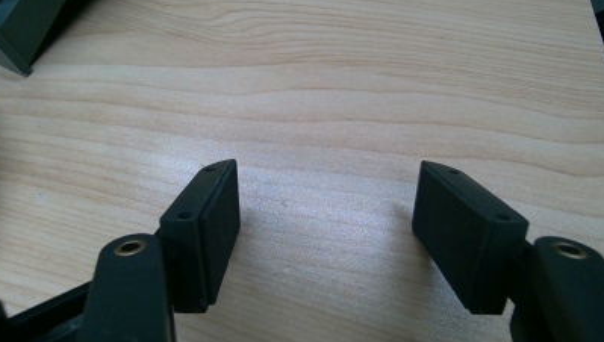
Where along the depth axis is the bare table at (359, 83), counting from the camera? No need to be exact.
14 cm
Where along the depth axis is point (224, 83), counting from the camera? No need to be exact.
14 cm
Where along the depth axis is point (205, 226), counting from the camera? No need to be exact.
7 cm
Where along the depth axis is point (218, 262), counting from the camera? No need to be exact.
7 cm
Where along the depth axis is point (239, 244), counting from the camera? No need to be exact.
11 cm
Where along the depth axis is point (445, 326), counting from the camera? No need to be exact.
10 cm
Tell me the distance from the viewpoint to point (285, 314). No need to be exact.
10 cm
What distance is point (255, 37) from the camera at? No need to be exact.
15 cm
